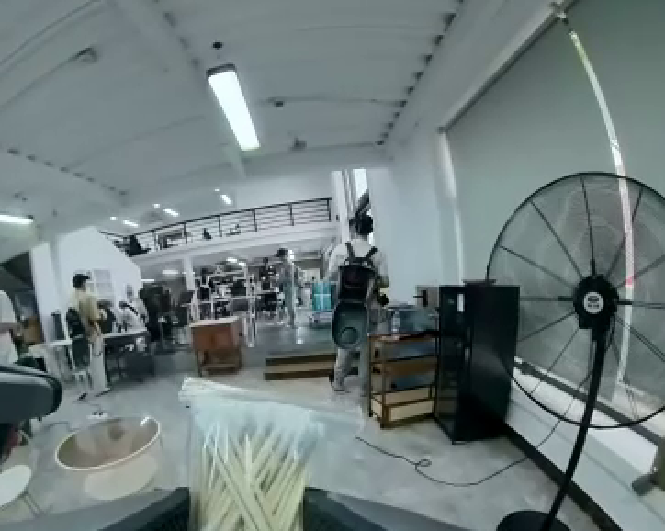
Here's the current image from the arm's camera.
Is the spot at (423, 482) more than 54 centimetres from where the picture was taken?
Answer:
yes
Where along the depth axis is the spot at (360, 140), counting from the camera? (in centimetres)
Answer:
roughly 386 centimetres
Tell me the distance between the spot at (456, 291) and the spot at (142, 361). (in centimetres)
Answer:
roughly 428 centimetres
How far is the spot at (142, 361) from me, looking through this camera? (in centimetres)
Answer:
roughly 346 centimetres
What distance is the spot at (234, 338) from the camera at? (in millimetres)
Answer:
roughly 3430 millimetres
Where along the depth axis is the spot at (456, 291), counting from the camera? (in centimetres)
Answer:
roughly 187 centimetres
